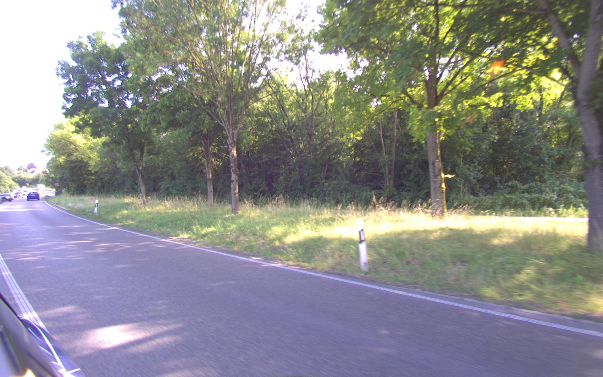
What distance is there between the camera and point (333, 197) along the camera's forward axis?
24.5 meters

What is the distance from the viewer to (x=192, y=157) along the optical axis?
104 ft

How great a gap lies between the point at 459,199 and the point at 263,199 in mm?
14826

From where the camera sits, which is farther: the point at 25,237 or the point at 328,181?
the point at 328,181

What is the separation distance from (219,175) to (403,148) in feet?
60.2

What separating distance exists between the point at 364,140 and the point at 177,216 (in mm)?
20928

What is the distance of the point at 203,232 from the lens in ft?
37.7

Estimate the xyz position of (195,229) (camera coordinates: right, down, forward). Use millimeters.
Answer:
(-3937, 1587, 12212)

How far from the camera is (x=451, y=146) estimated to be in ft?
61.0

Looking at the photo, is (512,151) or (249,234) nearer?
(249,234)

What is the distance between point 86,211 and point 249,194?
1256 centimetres

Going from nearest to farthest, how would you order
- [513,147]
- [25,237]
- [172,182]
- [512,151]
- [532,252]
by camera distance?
[532,252], [25,237], [513,147], [512,151], [172,182]

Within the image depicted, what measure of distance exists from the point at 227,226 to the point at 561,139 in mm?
29297

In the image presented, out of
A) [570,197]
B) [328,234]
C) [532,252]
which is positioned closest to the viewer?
[532,252]

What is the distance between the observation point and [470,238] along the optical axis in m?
7.94

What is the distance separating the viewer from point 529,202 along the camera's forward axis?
18454 mm

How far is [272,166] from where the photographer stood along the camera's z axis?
95.4 ft

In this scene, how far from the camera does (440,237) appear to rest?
898 cm

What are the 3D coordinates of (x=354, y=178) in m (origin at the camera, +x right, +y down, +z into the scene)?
(5.69, -0.86, 30.77)

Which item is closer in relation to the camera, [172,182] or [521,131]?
[521,131]

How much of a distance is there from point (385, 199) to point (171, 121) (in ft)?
50.1

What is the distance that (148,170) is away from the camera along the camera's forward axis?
42.6 metres

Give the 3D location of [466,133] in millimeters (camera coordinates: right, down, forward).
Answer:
(10054, -3123, 18521)
